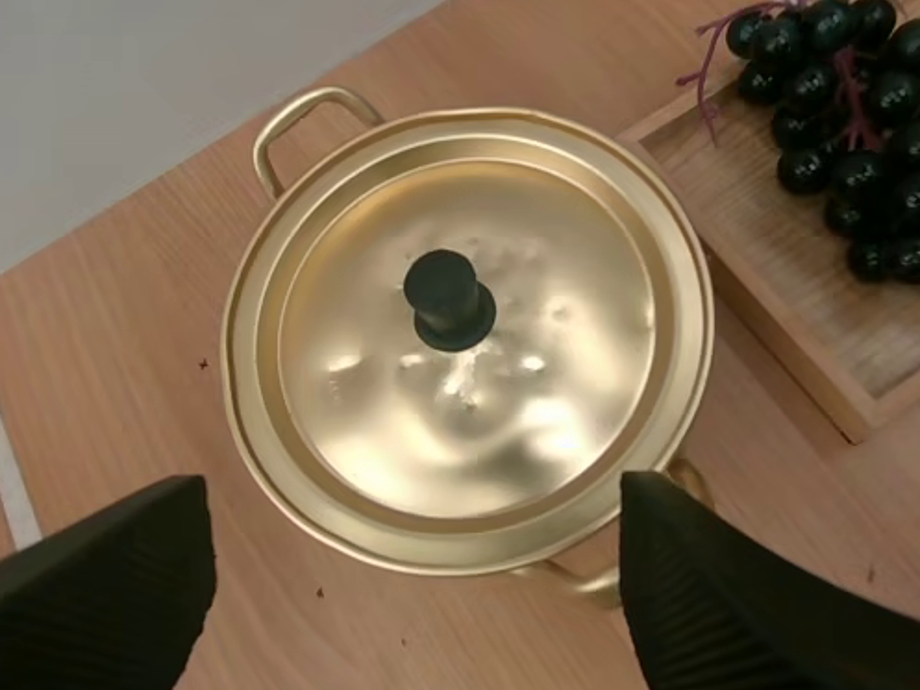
Which is at a greater distance from the camera, the wooden tray or the lid? Answer in a sentence.
The wooden tray is more distant.
Can the hand, opened 300 millimetres, get around the lid?
Yes.
